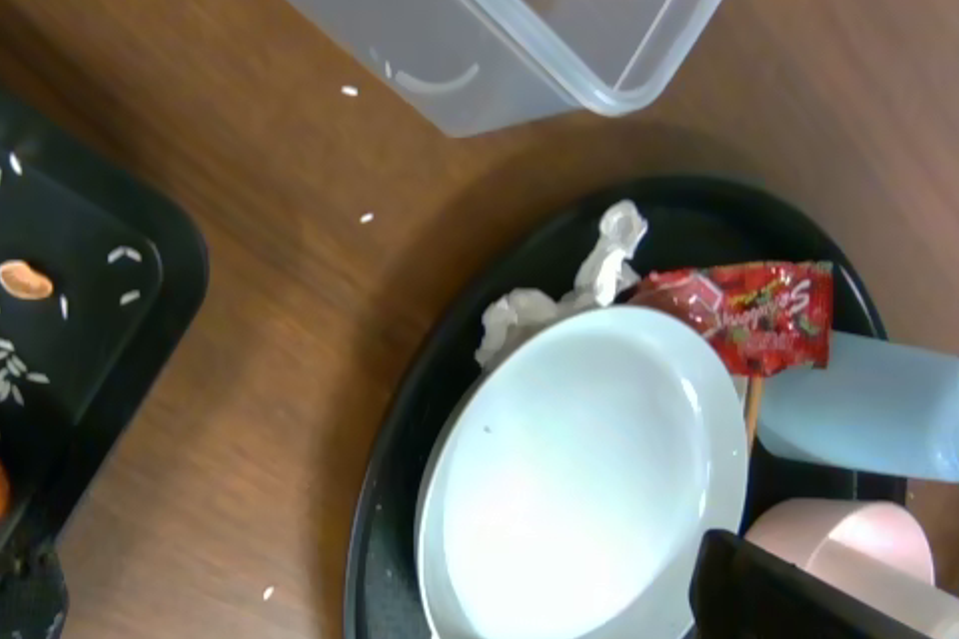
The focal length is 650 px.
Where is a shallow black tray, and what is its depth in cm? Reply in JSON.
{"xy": [722, 224], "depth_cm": 33.6}
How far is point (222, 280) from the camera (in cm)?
24.2
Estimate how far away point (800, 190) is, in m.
0.37
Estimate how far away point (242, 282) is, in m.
0.24
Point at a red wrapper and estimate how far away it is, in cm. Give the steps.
Position in the image: (756, 306)
Endpoints: (731, 266), (731, 370)
Size in the image = 370 − 266 = 104 px
Actual size ≈ 5.1 cm
Depth = focal length × actual size / size in the image = 650 × 5.1 / 104 = 31.9 cm
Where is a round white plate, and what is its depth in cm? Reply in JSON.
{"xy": [584, 480], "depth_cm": 30.9}
